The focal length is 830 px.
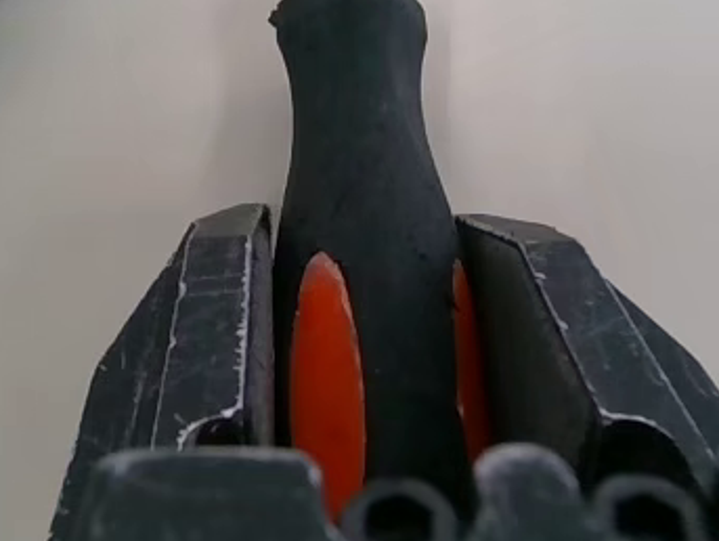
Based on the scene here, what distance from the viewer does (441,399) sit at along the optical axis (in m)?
0.082

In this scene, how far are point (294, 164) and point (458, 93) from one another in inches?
1.16

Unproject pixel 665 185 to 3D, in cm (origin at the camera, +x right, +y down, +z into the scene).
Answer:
(4.2, -1.2, 11.7)

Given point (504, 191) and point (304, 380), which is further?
point (504, 191)

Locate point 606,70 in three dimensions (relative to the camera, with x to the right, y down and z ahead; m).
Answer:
(0.036, -0.030, 0.122)

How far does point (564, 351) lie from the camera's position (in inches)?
2.79

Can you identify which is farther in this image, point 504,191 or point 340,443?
point 504,191

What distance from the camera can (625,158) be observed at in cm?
11.8

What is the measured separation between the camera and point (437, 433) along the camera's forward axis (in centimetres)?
8.1

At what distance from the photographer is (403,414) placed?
8.0cm

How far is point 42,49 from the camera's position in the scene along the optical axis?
0.397ft

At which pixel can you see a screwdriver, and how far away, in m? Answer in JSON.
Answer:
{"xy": [359, 168], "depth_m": 0.097}

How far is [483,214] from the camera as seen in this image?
0.110 metres

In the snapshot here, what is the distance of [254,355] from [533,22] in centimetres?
7.7

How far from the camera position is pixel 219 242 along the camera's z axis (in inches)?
3.50
